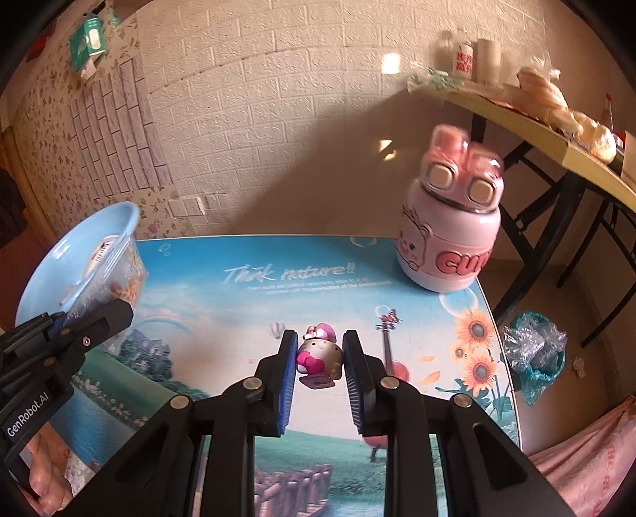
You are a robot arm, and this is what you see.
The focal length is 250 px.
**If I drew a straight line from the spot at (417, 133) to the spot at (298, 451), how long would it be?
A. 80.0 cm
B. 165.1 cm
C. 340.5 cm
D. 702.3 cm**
A.

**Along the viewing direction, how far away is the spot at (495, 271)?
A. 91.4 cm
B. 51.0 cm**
A.

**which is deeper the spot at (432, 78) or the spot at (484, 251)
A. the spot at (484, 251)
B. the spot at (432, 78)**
B.

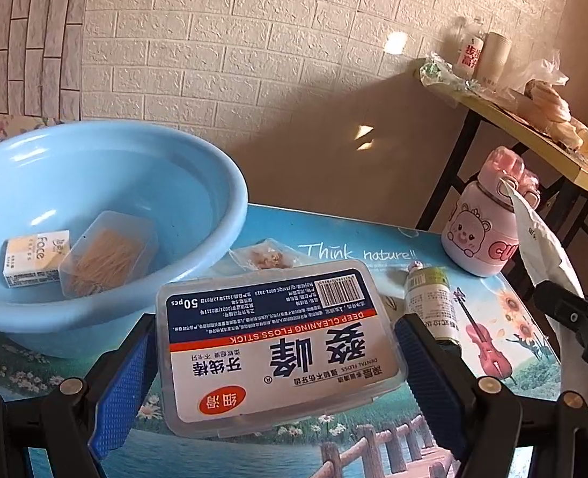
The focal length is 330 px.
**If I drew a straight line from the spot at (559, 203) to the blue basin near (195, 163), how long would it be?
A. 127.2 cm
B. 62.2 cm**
B.

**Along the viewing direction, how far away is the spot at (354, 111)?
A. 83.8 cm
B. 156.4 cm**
A.

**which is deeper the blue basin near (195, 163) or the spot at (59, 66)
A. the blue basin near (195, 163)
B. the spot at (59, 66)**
B.

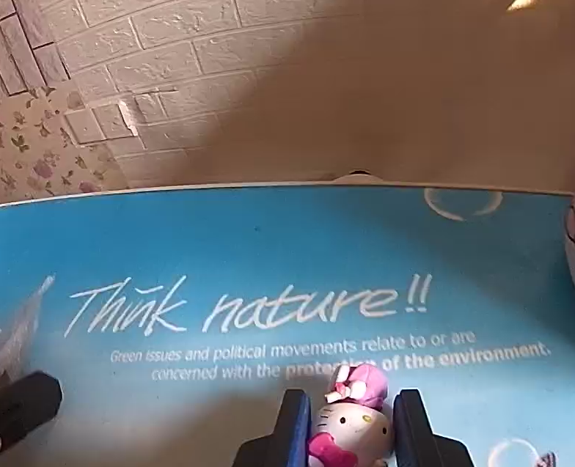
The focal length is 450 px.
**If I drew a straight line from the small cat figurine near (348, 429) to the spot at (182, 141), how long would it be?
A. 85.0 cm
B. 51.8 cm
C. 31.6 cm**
A.

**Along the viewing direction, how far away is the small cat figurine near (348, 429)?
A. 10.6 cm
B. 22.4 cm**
A.

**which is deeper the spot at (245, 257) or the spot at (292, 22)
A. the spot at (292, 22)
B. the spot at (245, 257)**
A.

